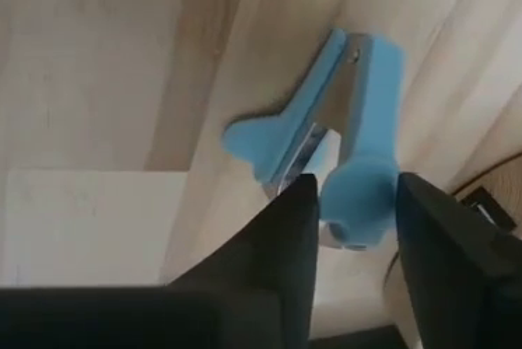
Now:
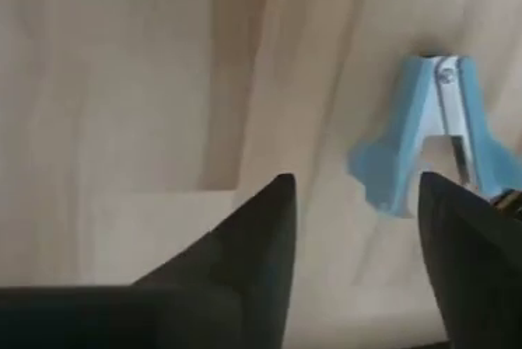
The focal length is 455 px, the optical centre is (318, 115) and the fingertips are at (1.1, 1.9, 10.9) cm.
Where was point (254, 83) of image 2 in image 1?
[225, 54]
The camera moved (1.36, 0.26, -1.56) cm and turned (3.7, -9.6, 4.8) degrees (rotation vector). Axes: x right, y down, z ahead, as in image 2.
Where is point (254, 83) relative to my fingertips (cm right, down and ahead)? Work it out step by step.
Same point in image 1: (225, 54)
Lens distortion: small
With the camera's turn undone = (225, 54) rotated by (-3.7, 9.6, -4.8) degrees = (299, 89)
Shift in x = 299 - 254 = 45 px
Pixels from centre = 299 - 318 = -19 px
Depth = (focal length × move right - pixels from centre × move ahead) / shift = (455 × 1.36 - (-19) × (-1.56)) / 45 = (618.8 - 29.64) / 45 = 589.16 / 45 = 13.1 cm
Right of the camera = (x - centre x) × depth / focal length = (254 - 318) × 13.1 / 455 = -1.8 cm
Down from the camera = (y - centre y) × depth / focal length = (83 - 115) × 13.1 / 455 = -0.9 cm
From the fingertips = (right, down, depth) - fingertips = (-1.8, -0.9, 13.1) - (1.1, 1.9, 10.9) = (-2.9, -2.8, 2.2) cm
Would closing now pinch that exact spot? no
